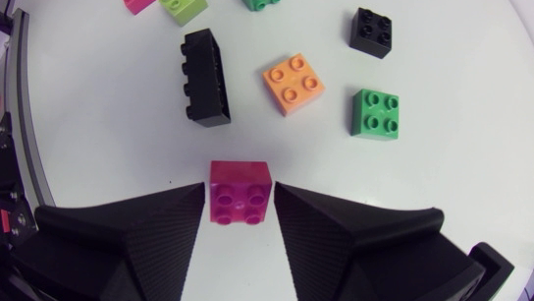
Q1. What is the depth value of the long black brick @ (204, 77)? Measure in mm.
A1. 138

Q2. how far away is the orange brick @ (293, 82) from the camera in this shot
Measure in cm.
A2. 14.2

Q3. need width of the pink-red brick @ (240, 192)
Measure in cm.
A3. 3.7

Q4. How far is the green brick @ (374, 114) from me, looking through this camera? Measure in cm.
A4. 13.3

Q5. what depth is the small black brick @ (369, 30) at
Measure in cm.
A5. 14.0

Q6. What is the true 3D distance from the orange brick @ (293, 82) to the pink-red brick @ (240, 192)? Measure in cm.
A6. 7.8

